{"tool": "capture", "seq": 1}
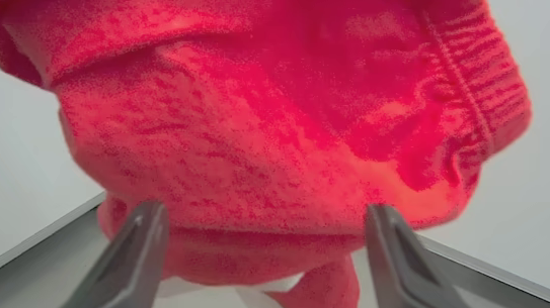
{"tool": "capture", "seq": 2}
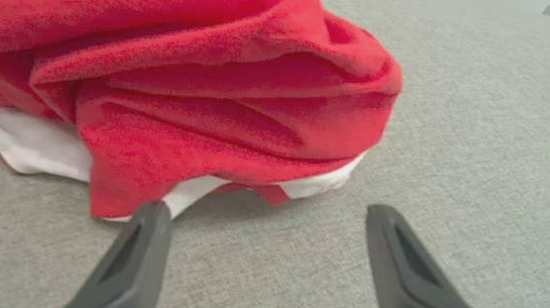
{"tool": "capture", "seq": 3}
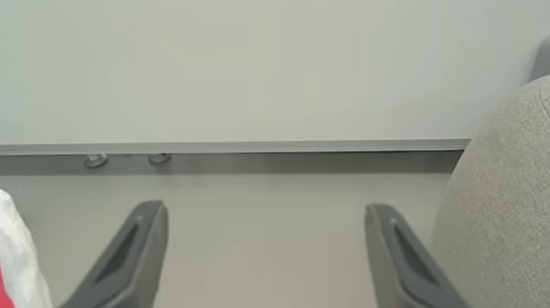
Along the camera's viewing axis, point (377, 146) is 0.736 meters out.
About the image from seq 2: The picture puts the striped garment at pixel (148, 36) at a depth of 0.152 meters.
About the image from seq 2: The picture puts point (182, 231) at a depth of 0.192 meters.
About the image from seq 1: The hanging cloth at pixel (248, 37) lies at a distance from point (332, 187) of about 0.047 meters.
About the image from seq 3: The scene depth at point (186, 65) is 0.663 meters.
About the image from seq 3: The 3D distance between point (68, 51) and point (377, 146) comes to 0.450 meters.
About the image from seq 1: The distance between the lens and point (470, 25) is 0.141 meters.
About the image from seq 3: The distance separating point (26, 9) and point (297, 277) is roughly 0.488 meters.
